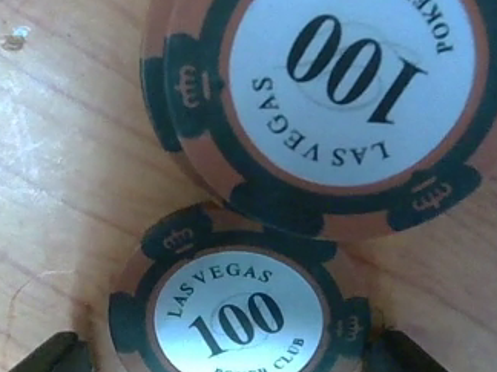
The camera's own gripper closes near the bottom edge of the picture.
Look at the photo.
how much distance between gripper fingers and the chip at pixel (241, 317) ~10 mm
